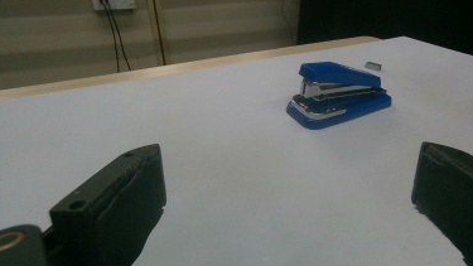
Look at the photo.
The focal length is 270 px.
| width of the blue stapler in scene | 6.9 centimeters. |
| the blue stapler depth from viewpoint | 31.3 centimeters. |
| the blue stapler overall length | 10.9 centimeters. |
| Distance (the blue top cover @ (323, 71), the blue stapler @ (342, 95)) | 4.4 centimeters. |
